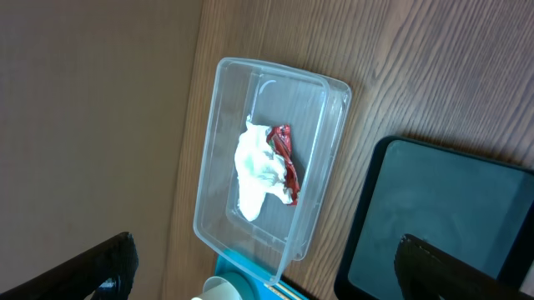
What is the Euclidean distance from the gripper fingertips to the red wrapper @ 279,137? Answer in inches. Answer in JSON.
Answer: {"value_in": 14.8}
